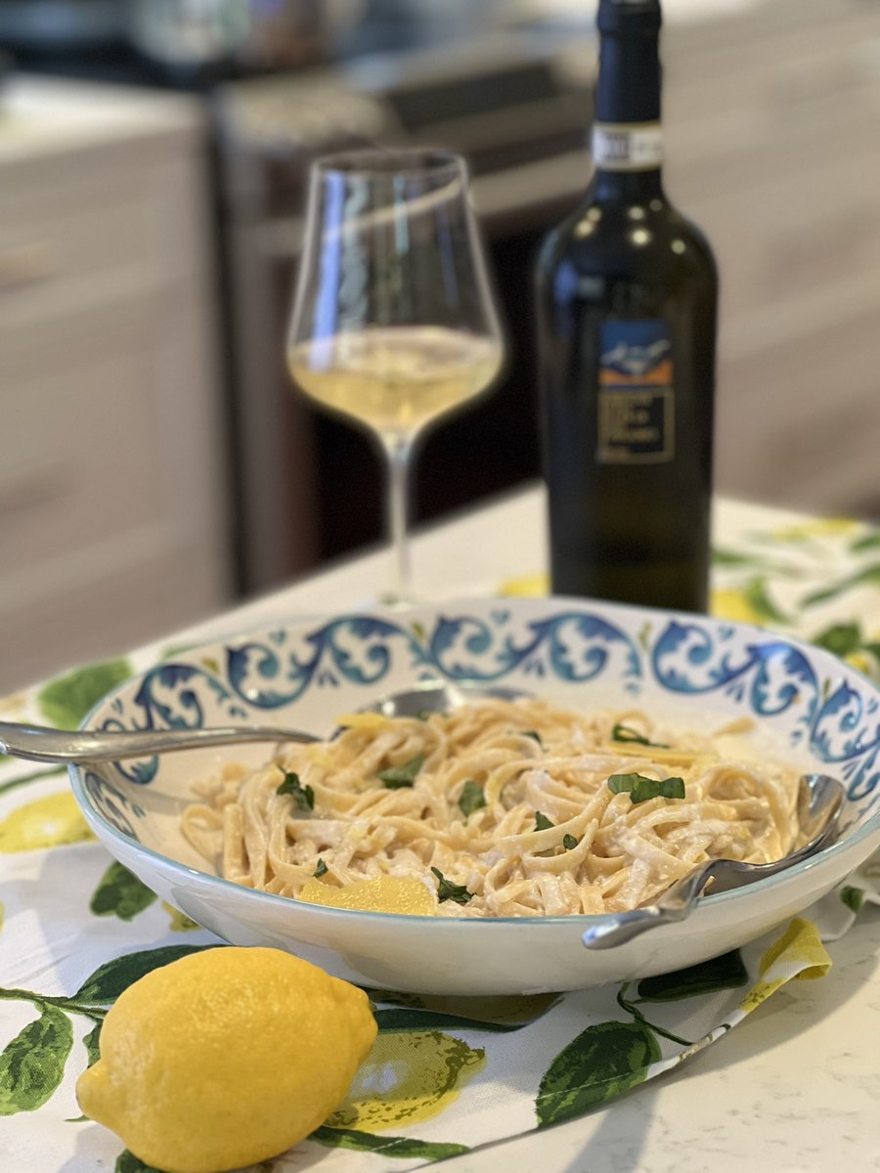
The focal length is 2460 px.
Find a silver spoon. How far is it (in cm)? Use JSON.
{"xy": [727, 870], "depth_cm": 80.9}
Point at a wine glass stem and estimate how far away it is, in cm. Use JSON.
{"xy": [399, 514], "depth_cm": 111.3}
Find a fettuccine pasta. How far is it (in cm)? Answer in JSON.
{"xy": [498, 811], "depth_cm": 89.4}
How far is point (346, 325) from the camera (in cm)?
107.5
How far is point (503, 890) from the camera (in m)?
0.837
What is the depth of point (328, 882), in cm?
85.3
